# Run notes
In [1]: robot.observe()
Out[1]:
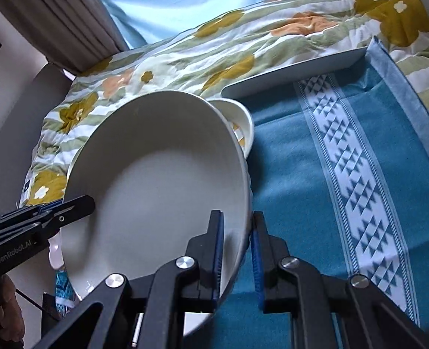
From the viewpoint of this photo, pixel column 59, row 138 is 0.865 meters away.
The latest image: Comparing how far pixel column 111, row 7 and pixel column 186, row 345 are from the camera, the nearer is pixel column 186, row 345.
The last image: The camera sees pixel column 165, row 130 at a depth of 0.163 meters.
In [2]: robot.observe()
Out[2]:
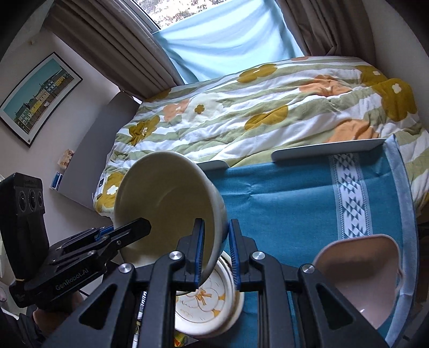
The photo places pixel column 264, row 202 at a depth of 0.276 meters.
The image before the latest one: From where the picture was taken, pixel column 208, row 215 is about 0.135 meters away.
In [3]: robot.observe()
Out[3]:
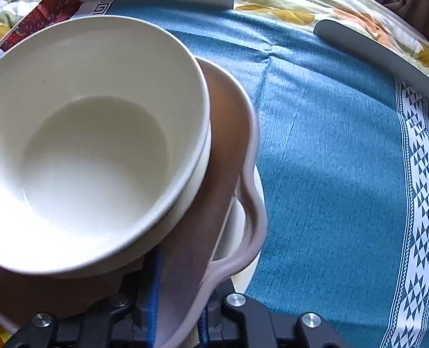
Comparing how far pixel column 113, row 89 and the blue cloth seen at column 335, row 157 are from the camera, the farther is the blue cloth seen at column 335, row 157.
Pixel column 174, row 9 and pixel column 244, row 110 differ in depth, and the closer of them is pixel column 244, row 110.
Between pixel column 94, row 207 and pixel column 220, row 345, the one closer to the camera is pixel column 220, row 345.
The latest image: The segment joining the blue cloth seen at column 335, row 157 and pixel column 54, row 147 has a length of 0.193 meters.
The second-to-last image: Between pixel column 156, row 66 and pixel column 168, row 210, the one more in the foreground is pixel column 168, row 210.
